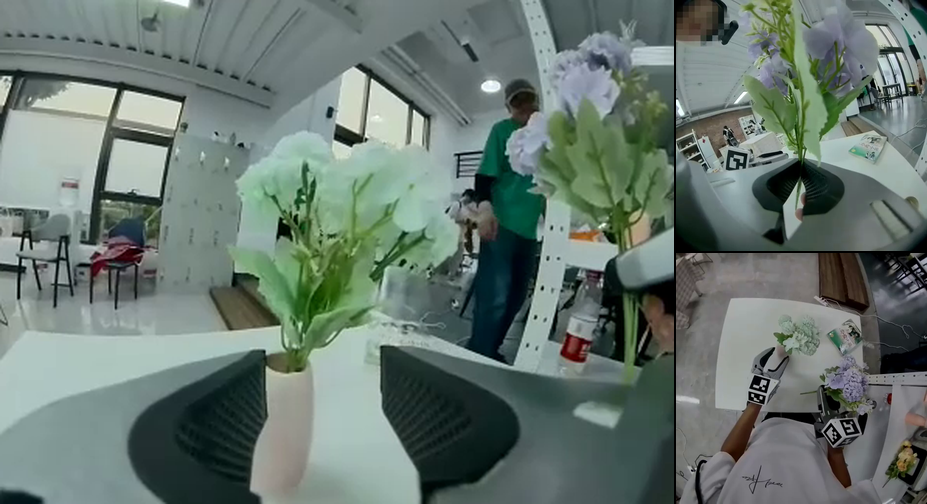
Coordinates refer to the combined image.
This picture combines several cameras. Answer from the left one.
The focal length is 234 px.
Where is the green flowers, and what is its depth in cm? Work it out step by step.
Pixel: (337, 210)
Endpoints: (260, 279), (426, 154)
Span in the image = sqrt((426 - 260)^2 + (279 - 154)^2) = 208 px
Real span: about 12.0 cm
Distance from the camera = focal length * real span / span in the image = 234 * 12.0 / 208 = 13.5 cm
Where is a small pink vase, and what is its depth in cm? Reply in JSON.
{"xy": [281, 429], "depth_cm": 14.1}
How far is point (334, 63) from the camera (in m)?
2.199
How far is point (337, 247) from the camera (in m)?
0.143
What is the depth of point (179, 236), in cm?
236.4
